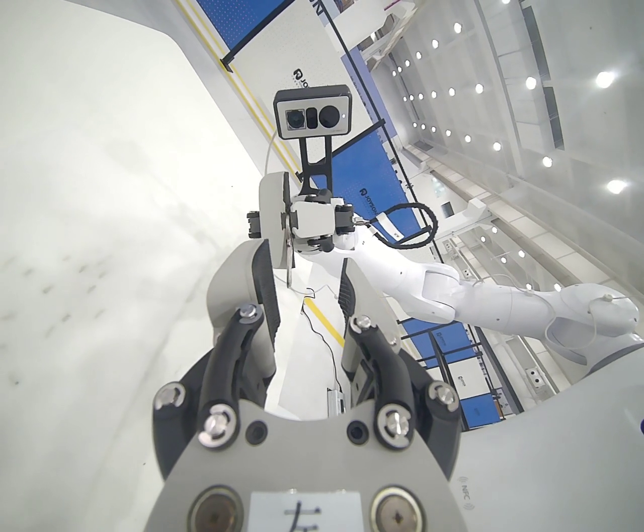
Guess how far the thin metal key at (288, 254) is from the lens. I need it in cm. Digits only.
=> 16.2
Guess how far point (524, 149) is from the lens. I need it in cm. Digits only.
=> 446.8
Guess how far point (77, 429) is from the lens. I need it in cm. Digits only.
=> 15.6
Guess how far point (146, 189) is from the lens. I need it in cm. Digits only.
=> 28.3
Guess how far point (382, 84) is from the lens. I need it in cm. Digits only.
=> 616.9
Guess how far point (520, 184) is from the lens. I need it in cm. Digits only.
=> 486.3
